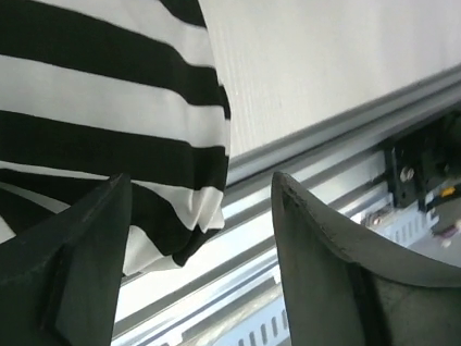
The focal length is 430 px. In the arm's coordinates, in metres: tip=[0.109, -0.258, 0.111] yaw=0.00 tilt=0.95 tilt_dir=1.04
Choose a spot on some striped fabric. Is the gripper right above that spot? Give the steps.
Striped fabric: pixel (28, 63)
Where the gripper would land: (161, 172)
Gap right in the picture ≈ -0.049 m
Gap up in the picture ≈ 0.042 m
Picture right, in the arm's axes = (cos(yaw), sin(yaw)) = (cos(0.00), sin(0.00)) = (1.000, 0.000)
Picture up, in the arm's axes = (-sin(yaw), cos(yaw)) = (0.000, 1.000)
Move = gap right × picture right + gap up × picture up = -0.049 × (1.000, 0.000) + 0.042 × (0.000, 1.000) = (-0.049, 0.042) m
Goal = tip + move = (0.109, -0.258) + (-0.049, 0.042) = (0.060, -0.216) m
Distance to move = √((-0.049)² + 0.042²) = 0.065 m
Lined up (within 0.02 m)? 0.065 ≥ 0.02, so no
